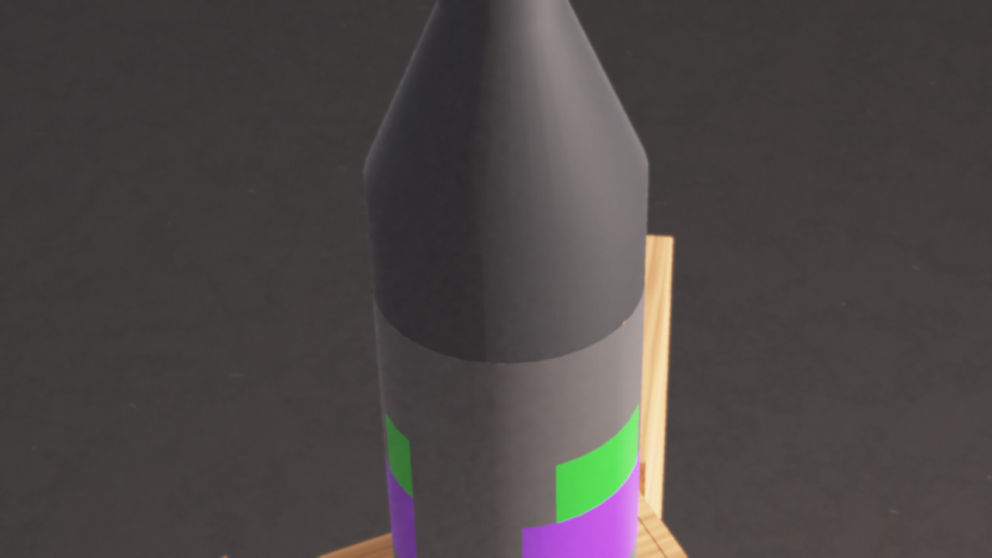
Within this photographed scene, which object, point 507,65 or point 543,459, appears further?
point 543,459

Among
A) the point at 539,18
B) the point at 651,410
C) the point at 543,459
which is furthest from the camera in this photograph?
the point at 651,410

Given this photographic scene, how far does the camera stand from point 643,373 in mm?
729

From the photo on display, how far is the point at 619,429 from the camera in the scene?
21.23 inches

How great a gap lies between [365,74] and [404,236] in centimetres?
139.2

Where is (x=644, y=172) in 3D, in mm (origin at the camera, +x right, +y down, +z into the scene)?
(39, -28, 505)

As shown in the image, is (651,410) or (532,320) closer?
(532,320)

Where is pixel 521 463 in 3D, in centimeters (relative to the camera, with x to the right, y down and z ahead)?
(0.7, 5.1, 52.7)

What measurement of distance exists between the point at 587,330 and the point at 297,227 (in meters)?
1.185

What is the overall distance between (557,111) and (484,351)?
6.8 cm

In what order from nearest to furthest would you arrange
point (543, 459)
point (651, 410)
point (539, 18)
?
point (539, 18) < point (543, 459) < point (651, 410)

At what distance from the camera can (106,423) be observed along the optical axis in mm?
1478

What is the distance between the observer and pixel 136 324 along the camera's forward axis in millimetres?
1573

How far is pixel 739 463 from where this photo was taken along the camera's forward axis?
1428 mm

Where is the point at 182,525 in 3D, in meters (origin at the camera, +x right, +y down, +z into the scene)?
(-0.227, 0.178, 1.390)

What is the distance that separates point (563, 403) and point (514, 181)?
0.232 feet

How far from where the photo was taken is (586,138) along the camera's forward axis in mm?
483

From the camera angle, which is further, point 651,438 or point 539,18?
point 651,438

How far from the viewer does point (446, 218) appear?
19.02 inches

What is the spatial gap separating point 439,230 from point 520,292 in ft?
0.087

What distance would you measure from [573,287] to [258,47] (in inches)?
57.43

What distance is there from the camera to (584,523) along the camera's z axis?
549mm

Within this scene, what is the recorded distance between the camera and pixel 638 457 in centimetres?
56.5
